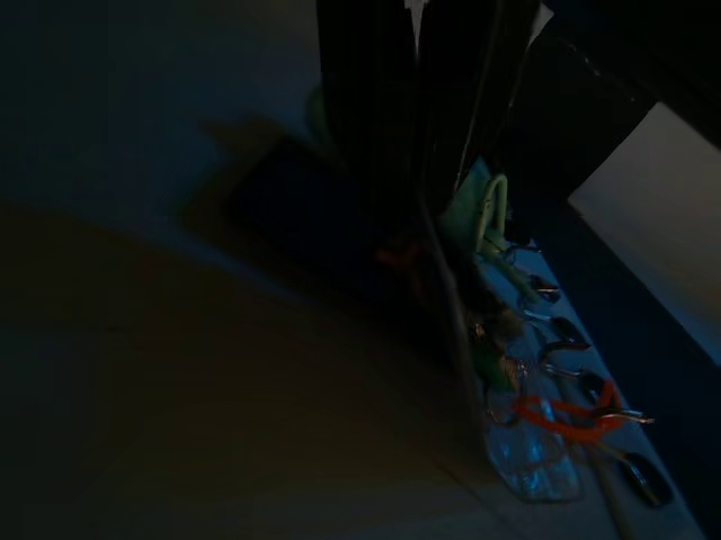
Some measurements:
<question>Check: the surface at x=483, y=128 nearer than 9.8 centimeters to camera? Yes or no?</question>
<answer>yes</answer>
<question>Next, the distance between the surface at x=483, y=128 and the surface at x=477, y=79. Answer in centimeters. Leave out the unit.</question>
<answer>0.9</answer>
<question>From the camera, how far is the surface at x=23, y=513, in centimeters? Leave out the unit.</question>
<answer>7.8</answer>
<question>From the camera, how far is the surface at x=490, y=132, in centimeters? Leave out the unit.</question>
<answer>7.4</answer>
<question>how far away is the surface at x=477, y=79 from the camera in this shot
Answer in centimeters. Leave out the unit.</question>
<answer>6.6</answer>
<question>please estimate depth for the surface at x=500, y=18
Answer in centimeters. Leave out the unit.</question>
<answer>6.0</answer>
